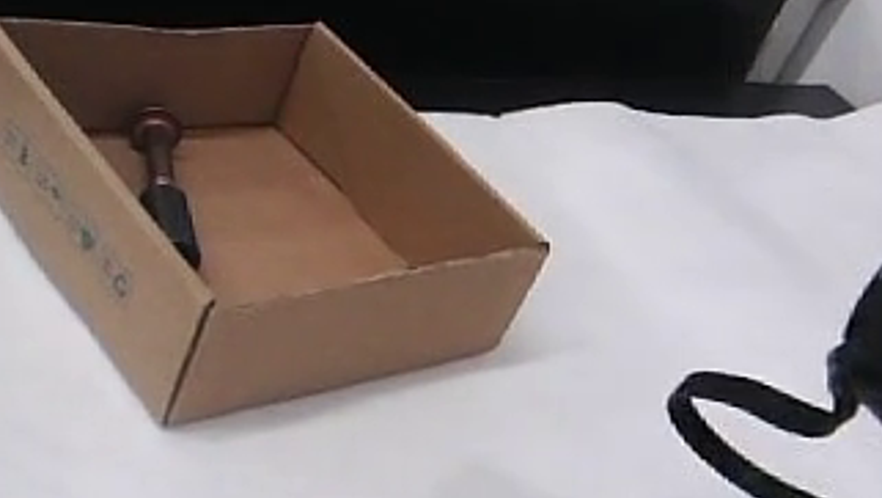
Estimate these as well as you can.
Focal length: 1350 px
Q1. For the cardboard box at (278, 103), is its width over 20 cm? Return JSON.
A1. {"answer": false}

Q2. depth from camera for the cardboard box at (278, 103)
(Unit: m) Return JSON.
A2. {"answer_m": 0.555}

